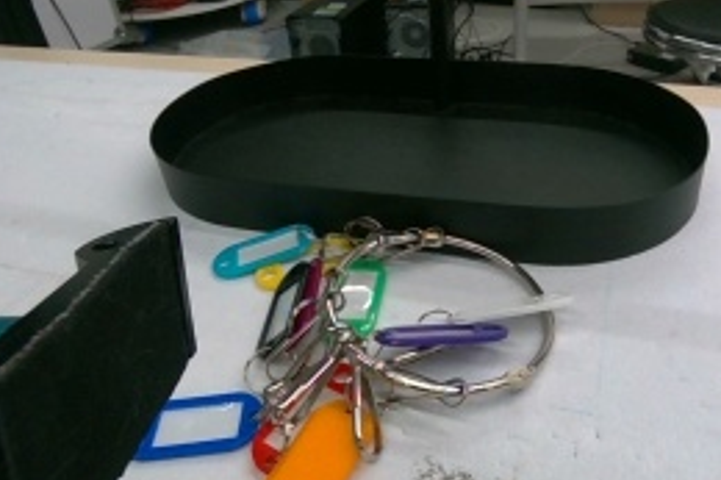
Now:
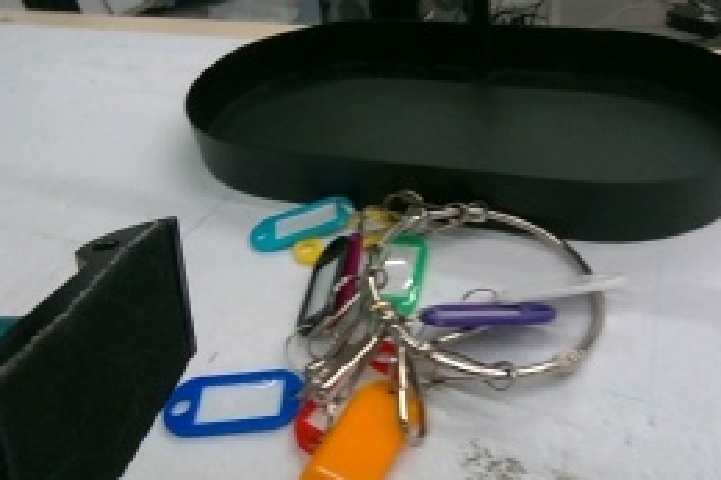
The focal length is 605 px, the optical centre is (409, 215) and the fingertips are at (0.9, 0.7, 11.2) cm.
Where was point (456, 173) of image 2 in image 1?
[414, 200]
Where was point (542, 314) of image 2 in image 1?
[494, 333]
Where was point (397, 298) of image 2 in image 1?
[356, 321]
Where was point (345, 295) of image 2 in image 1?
[304, 318]
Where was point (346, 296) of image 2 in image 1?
[305, 319]
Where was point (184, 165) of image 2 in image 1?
[147, 195]
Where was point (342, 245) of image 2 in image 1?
[302, 270]
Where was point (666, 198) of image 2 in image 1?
[615, 222]
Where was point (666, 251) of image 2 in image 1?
[614, 272]
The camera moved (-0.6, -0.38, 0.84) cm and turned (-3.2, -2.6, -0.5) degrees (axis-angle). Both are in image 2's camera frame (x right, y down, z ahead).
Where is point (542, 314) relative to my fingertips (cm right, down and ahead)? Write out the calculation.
In image 1: (494, 333)
Lens distortion: small
With the camera's turn undone = (494, 333) rotated by (3.2, 2.6, 0.5) degrees = (520, 300)
Disparity in x = 520 - 542 = -22 px
Pixels from centre = 520 - 409 = 111 px
Depth = (focal length * move right - pixels from centre * move ahead) / disparity = (605 * (-0.6) - 111 * 0.84) / (-22) = (-363 - 93.24) / (-22) = -456.24 / (-22) = 20.7 cm
Right of the camera = (x - centre x) * depth / focal length = (542 - 409) * 20.7 / 605 = 4.6 cm
Down from the camera = (y - centre y) * depth / focal length = (314 - 215) * 20.7 / 605 = 3.4 cm
Offset = (right, down, depth) - fingertips = (4.6, 3.4, 20.7) - (0.9, 0.7, 11.2) = (3.7, 2.7, 9.5) cm
Between the fingers? no
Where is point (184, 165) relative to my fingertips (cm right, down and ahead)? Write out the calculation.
In image 1: (147, 195)
Lens distortion: small
With the camera's turn undone = (147, 195) rotated by (3.2, 2.6, 0.5) degrees = (178, 160)
Disparity in x = 178 - 184 = -6 px, too small to triangulate
Depth by eye: about 32.8 cm
Right of the camera = (x - centre x) * depth / focal length = (184 - 409) * 32.8 / 605 = -12.2 cm
Down from the camera = (y - centre y) * depth / focal length = (165 - 215) * 32.8 / 605 = -2.7 cm
Offset = (right, down, depth) - fingertips = (-12.2, -2.7, 32.8) - (0.9, 0.7, 11.2) = (-13.1, -3.4, 21.6) cm
Between the fingers? no
